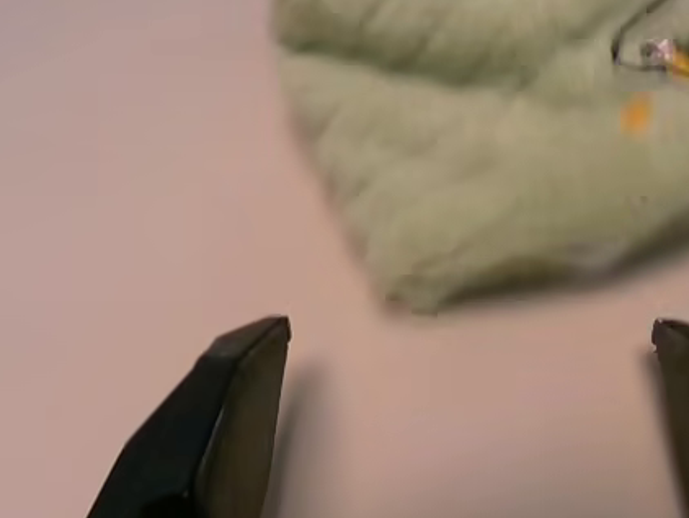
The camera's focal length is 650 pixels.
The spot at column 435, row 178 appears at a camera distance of 14.5cm.
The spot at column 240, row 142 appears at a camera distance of 22.1cm.
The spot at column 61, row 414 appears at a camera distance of 15.5cm.
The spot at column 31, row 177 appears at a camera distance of 23.6cm.
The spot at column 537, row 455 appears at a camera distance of 12.6cm.
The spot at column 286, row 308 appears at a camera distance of 16.5cm.
